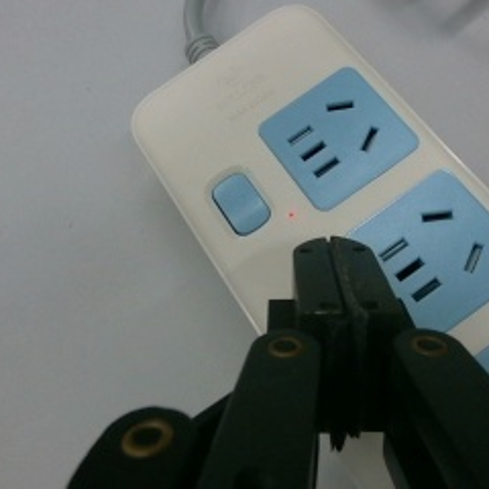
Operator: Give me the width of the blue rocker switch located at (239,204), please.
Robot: My estimate is 1.2 cm.
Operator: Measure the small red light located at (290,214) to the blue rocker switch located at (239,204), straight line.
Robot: ~1.5 cm
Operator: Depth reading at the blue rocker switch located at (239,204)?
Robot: About 12.4 cm.
